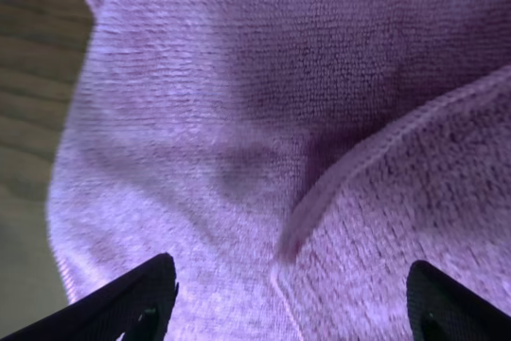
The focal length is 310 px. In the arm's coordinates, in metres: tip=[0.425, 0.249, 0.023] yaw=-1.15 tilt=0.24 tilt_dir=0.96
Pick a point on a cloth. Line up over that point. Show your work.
Cloth: pixel (315, 141)
Going straight down, the gripper lands at: (299, 239)
Offset right in the picture: about 0.006 m
Offset up in the picture: about 0.040 m
Picture right, in the arm's axes = (cos(yaw), sin(yaw)) = (cos(-1.15), sin(-1.15)) = (0.408, -0.913)
Picture up, in the arm's axes = (-sin(yaw), cos(yaw)) = (0.913, 0.408)
Move = offset right * picture right + offset up * picture up = 0.006 * (0.408, -0.913) + 0.040 * (0.913, 0.408) = (0.039, 0.011) m
Target = tip + move = (0.425, 0.249) + (0.039, 0.011) = (0.464, 0.260) m
Length of the move = sqrt(0.039^2 + 0.011^2) = 0.041 m
Already lined up (within 0.02 m)? 0.041 >= 0.02, so no
